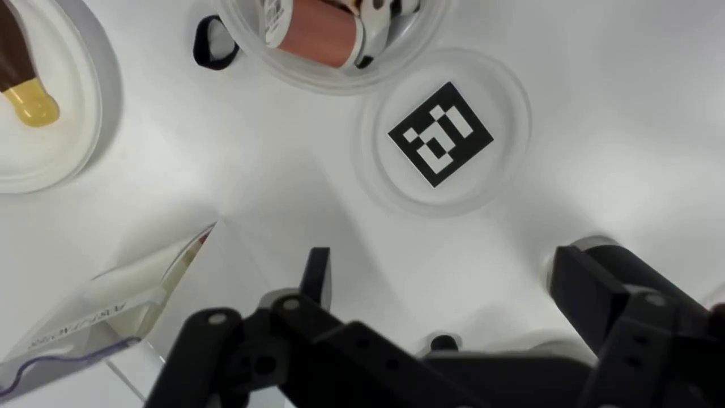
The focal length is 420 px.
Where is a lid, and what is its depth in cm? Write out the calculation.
Location: (439, 148)
Edge pixels: (418, 214), (470, 50)
Size in pixels = sqrt((470 - 418)^2 + (214 - 50)^2) = 172 px
Actual size: about 12.3 cm
Depth = focal length * actual size / size in pixels = 420 * 12.3 / 172 = 30.0 cm
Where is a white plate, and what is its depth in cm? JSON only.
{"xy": [46, 152], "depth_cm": 28.5}
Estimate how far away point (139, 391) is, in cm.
19.7
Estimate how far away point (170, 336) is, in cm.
20.6
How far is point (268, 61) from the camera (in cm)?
19.9
